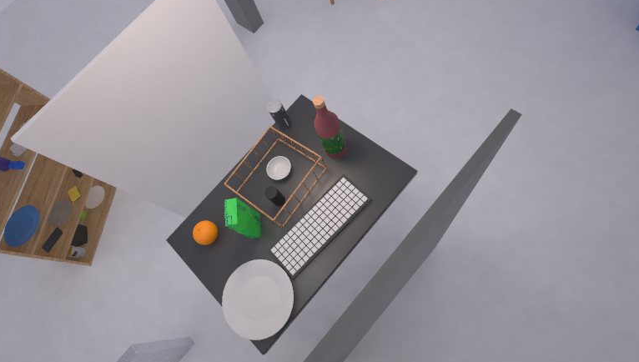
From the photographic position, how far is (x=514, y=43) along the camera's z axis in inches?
84.85

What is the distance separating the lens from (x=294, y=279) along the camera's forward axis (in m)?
1.047

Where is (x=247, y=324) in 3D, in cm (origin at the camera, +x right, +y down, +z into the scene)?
(-22.3, 44.4, 102.0)

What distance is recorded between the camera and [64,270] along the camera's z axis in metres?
2.256

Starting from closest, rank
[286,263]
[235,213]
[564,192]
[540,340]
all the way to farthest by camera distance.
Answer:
[235,213]
[286,263]
[540,340]
[564,192]

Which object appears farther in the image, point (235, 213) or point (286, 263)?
point (286, 263)

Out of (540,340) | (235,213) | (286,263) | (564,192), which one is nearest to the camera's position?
(235,213)

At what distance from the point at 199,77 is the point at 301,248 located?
2.582 ft

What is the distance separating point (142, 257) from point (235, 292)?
143.4 cm

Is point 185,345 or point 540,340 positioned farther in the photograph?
point 185,345

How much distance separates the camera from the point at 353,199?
108.4 cm

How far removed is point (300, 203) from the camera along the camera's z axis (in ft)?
3.706

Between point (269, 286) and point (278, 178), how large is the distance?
0.357 meters

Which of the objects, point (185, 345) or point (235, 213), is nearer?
point (235, 213)

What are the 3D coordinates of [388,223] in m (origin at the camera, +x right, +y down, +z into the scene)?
(0.392, 0.246, 1.916)

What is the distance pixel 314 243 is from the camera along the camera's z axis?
3.472ft

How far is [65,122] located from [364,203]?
3.212ft

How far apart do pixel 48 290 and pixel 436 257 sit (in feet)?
8.339

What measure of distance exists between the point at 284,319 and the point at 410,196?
1188 mm

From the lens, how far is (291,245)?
42.21 inches

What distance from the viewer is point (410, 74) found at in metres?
2.233

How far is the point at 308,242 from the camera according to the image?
106.5 centimetres

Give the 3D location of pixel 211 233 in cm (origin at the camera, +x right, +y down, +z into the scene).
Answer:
(-36.1, 17.7, 110.1)
